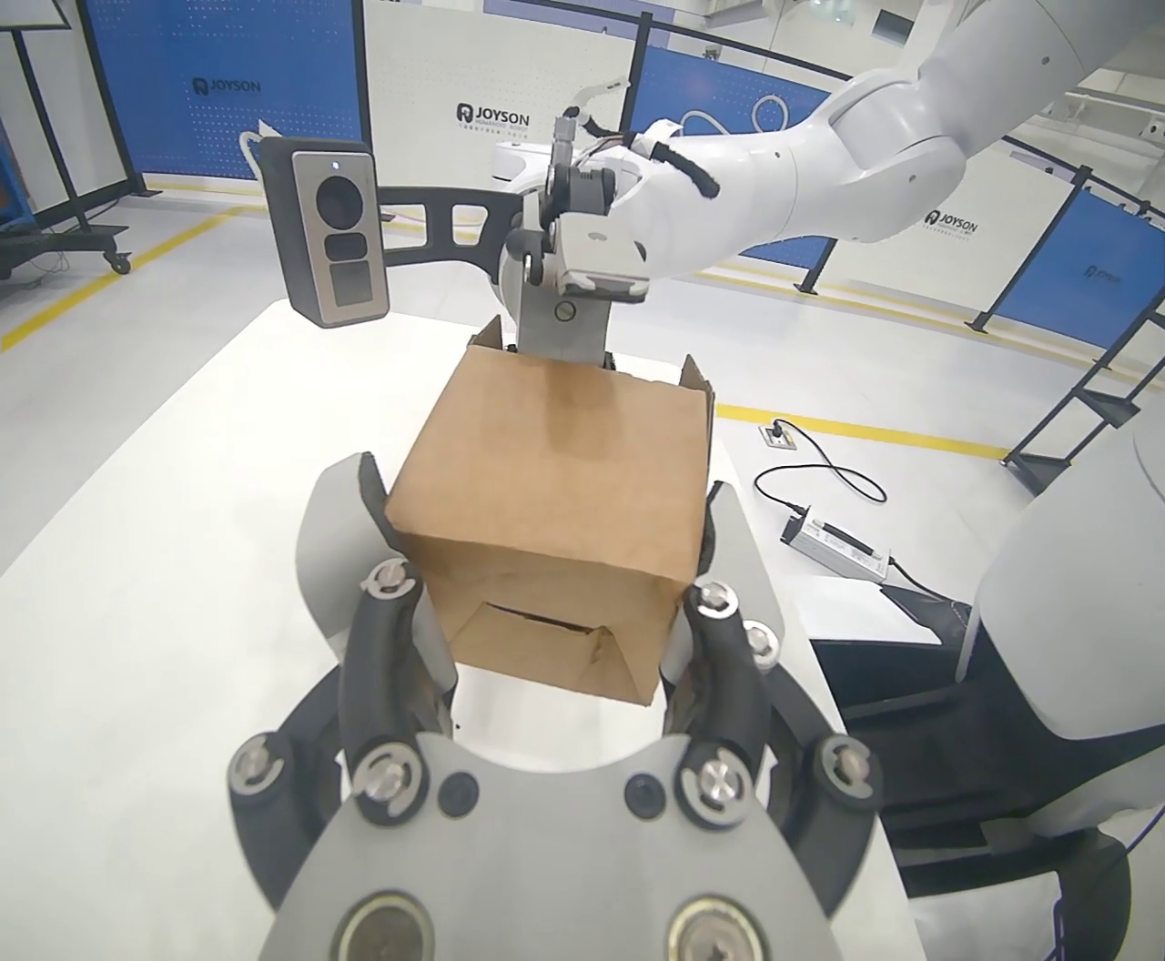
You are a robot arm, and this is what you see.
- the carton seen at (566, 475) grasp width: 7.7 cm
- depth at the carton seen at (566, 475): 11.5 cm
